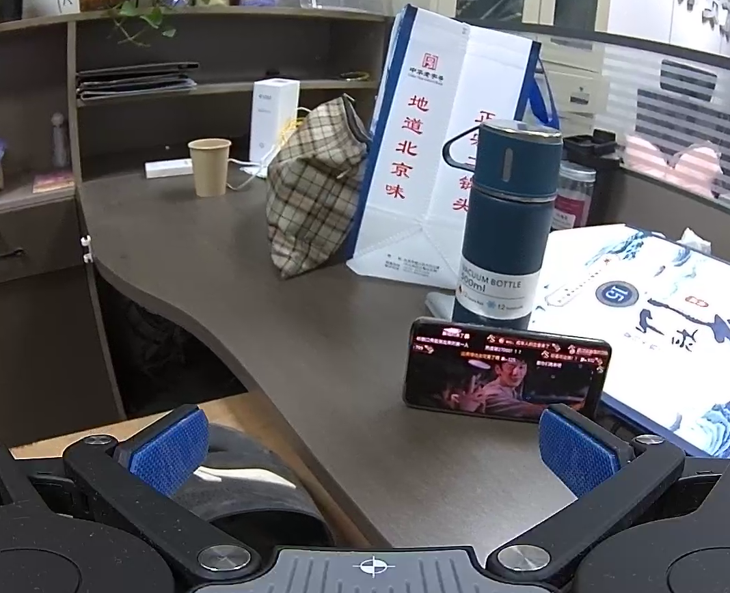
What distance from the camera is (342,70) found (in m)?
1.32

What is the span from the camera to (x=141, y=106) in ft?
3.80

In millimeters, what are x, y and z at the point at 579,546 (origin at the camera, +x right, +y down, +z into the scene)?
(31, 36, 63)

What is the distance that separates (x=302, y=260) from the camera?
613 mm

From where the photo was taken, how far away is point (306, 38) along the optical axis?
4.301 ft

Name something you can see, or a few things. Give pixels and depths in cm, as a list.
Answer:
- paper cup (211, 166): 83.6 cm
- plaid bag (314, 190): 59.6 cm
- slipper (252, 490): 28.5 cm

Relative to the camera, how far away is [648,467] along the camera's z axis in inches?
3.17

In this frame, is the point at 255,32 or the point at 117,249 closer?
the point at 117,249

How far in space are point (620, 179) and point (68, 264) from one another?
1.08 meters

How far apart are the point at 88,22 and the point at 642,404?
3.598 ft

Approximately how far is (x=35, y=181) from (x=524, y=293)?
105.7 cm

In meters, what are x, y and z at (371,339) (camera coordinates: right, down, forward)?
(0.006, 0.043, 0.502)

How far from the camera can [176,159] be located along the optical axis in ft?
3.68

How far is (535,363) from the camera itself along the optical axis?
388mm

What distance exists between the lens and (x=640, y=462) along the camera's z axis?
0.08 meters

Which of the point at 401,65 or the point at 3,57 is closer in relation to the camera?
the point at 401,65

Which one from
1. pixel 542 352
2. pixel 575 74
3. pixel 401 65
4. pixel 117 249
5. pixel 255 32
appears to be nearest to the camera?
pixel 542 352

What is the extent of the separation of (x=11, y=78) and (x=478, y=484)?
4.152 feet
